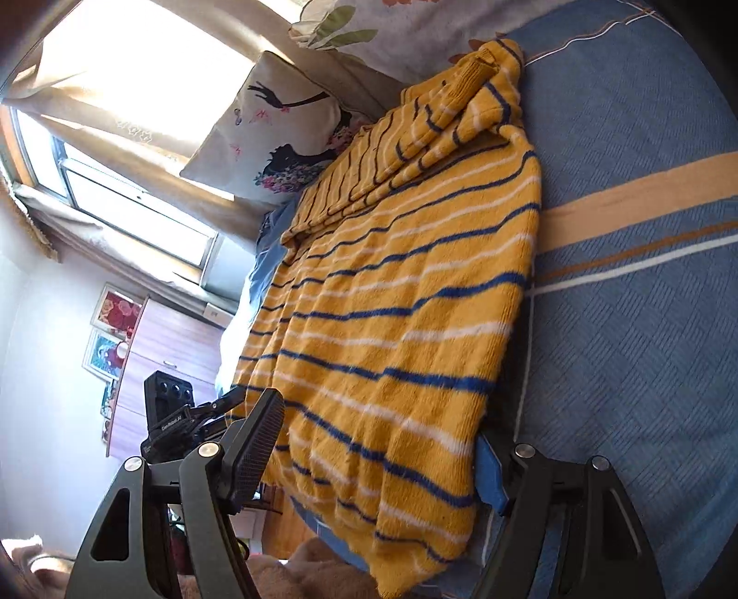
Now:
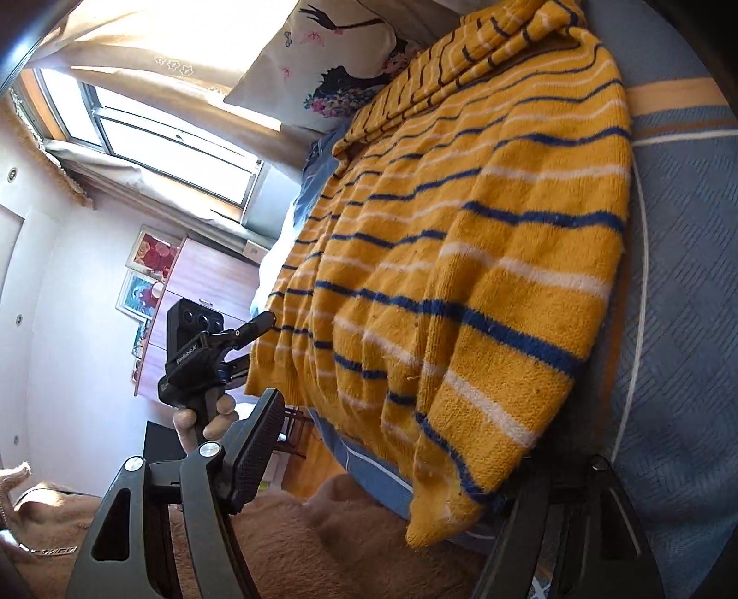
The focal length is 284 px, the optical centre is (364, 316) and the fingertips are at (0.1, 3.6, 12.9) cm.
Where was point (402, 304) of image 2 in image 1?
[337, 435]
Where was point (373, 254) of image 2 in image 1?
[316, 374]
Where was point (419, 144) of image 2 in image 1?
[353, 258]
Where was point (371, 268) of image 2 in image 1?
[315, 387]
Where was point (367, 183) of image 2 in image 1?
[310, 292]
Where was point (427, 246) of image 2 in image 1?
[356, 384]
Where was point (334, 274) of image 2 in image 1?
[286, 392]
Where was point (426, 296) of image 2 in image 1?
[355, 439]
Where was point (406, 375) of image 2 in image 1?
[341, 490]
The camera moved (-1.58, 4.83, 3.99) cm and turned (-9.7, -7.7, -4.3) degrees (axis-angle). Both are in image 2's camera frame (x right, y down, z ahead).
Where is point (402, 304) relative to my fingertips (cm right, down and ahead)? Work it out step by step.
Match in image 1: (337, 435)
Lens distortion: too large to triangulate
Depth by eye ≈ 13.0 cm
Right of the camera = (x − centre x) × depth / focal length = (402 − 364) × 13.0 / 284 = 1.7 cm
Down from the camera = (y − centre y) × depth / focal length = (304 − 316) × 13.0 / 284 = -0.5 cm
From the fingertips = (right, down, depth) − fingertips = (1.7, -0.5, 13.0) − (0.1, 3.6, 12.9) = (1.6, -4.1, 0.1) cm
Would the fingertips close on that exact spot? no
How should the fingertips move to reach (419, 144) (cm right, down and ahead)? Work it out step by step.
Match in image 1: (353, 258)
Lens distortion: too large to triangulate
Depth by eye ≈ 19.7 cm
Right of the camera ≈ 4.5 cm
Down from the camera ≈ -13.9 cm
From the fingertips = (right, down, depth) − fingertips = (4.5, -13.9, 19.7) − (0.1, 3.6, 12.9) = (4.4, -17.5, 6.8) cm
Would the fingertips close on that exact spot? no
